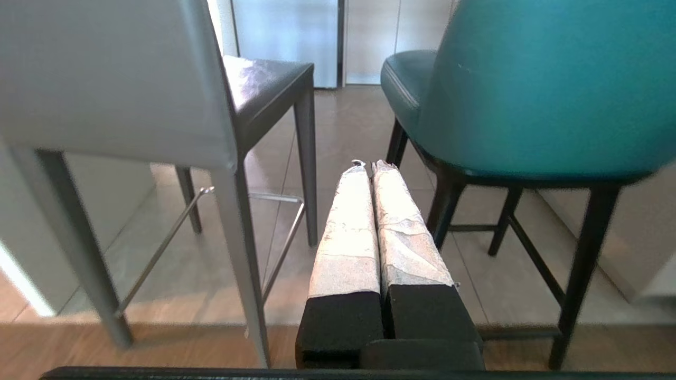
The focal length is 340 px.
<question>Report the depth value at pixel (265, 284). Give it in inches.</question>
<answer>38.4 inches</answer>
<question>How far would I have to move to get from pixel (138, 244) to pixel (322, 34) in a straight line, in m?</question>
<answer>1.627 meters</answer>
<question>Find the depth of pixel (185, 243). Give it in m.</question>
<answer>1.090 meters</answer>
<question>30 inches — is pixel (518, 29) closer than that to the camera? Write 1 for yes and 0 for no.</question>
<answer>1</answer>
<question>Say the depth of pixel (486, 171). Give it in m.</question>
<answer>0.449 meters</answer>
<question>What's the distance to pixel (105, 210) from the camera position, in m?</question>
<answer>1.039 meters</answer>
